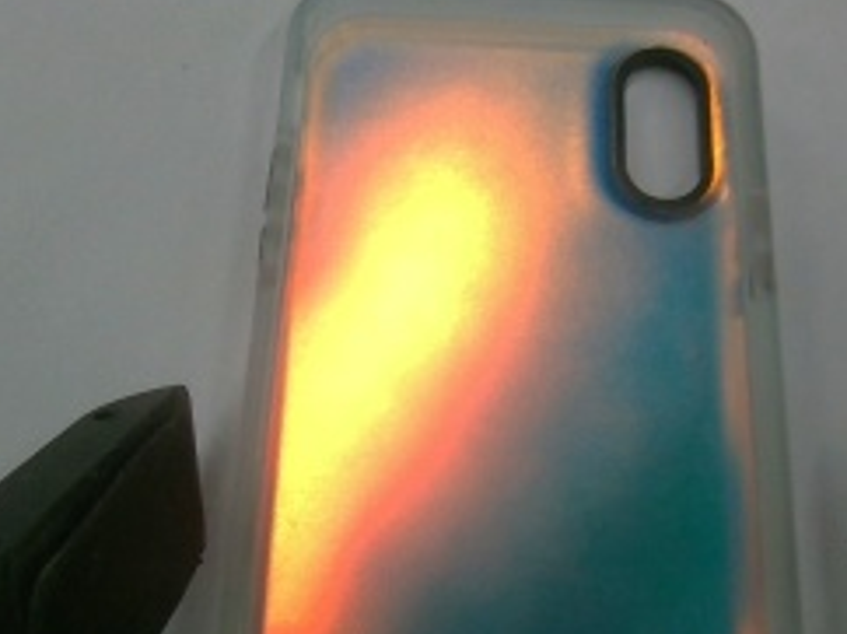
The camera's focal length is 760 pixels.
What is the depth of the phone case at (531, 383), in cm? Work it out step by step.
Actual size ≈ 8.1 cm
Edges: (246, 383), (782, 383)
Apparent size = 782 − 246 = 536 px
Distance = focal length × actual size / apparent size = 760 × 8.1 / 536 = 11.5 cm
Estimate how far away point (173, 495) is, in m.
0.08
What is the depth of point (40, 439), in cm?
10.8
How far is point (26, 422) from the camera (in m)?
0.11
